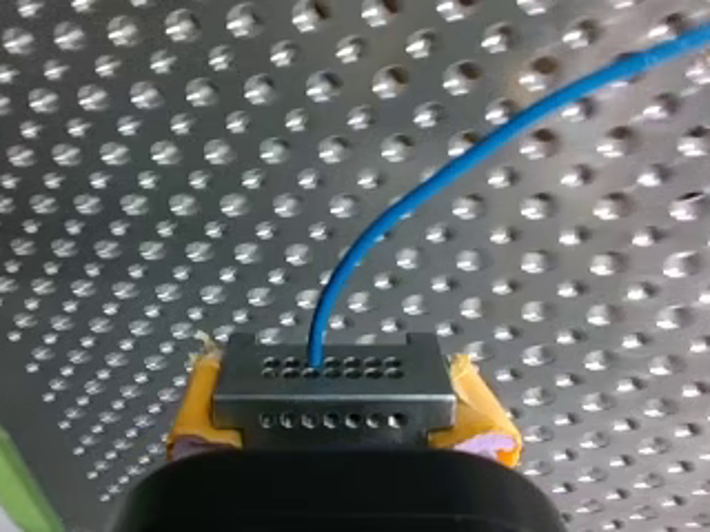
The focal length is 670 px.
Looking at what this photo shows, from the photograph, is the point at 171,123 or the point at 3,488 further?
the point at 3,488

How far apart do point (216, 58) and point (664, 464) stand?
0.699ft

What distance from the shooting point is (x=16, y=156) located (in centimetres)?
24.1

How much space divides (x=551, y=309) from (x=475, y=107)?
7.5 cm

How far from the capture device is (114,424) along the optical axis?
326 mm

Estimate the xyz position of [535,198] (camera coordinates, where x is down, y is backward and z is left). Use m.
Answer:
(-0.020, -0.204, -0.054)

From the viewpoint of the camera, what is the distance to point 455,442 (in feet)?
0.373

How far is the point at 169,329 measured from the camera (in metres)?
0.275

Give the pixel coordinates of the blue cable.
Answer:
[369, 238]

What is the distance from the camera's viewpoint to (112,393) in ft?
1.022

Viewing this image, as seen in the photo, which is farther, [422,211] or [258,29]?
[422,211]

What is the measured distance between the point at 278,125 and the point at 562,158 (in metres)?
0.085

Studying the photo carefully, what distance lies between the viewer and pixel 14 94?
22.5cm

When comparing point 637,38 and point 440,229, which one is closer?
point 637,38

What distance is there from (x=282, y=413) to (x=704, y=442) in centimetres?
19.1

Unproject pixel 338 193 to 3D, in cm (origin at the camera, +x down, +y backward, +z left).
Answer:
(-2.3, -21.8, 0.5)

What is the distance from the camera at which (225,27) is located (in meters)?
0.194

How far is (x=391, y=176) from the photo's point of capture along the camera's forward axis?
210 millimetres
